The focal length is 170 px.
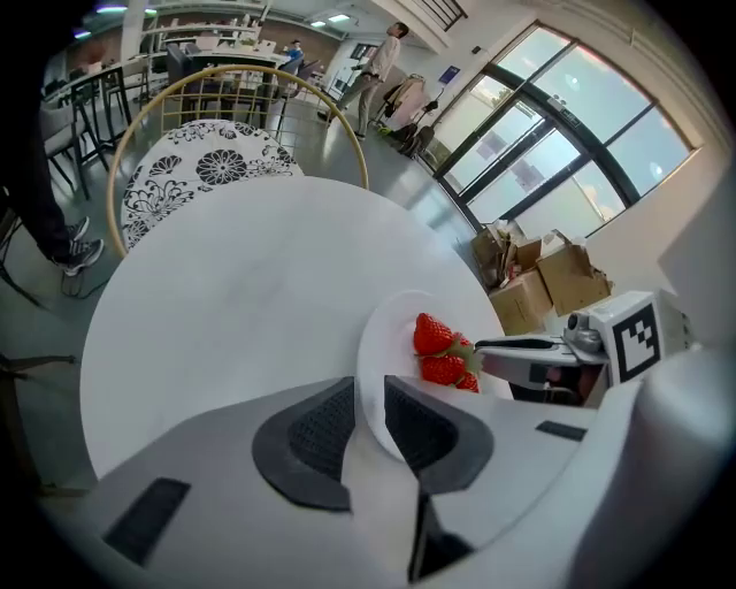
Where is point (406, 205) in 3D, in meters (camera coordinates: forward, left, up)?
(1.972, -0.445, 1.087)

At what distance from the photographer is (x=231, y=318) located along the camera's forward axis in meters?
0.098

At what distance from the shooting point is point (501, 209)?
7.723ft

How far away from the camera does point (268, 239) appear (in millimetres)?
132

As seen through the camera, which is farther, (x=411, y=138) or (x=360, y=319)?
(x=411, y=138)

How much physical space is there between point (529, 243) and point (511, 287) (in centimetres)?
78.8

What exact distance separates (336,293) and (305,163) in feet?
6.944

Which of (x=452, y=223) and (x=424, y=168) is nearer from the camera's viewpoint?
(x=452, y=223)

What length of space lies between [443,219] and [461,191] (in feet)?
3.874

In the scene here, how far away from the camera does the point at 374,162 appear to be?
219.2 centimetres

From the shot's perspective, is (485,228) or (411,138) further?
(411,138)

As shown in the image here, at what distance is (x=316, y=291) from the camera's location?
140mm

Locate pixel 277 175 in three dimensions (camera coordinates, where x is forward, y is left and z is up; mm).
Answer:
(336, 218, 281)

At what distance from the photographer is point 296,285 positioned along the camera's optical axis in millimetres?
132

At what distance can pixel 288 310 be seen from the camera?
4.77 inches

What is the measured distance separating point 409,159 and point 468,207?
4.884ft

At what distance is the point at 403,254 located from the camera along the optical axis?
22.1 centimetres
